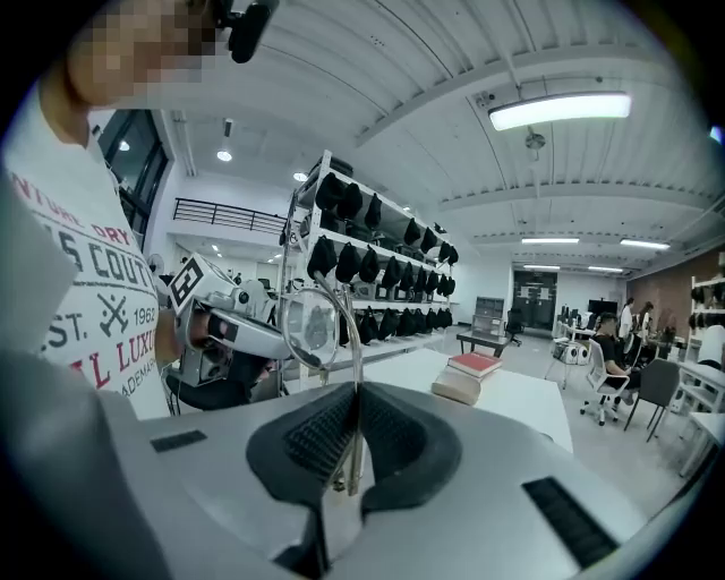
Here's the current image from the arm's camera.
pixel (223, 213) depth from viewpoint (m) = 4.53
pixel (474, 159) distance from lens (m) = 1.61
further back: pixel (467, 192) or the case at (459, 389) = pixel (467, 192)
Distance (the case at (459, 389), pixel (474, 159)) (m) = 2.58
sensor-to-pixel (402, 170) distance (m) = 2.15
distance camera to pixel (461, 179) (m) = 2.08
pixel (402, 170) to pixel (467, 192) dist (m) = 1.17
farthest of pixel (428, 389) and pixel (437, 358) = pixel (437, 358)
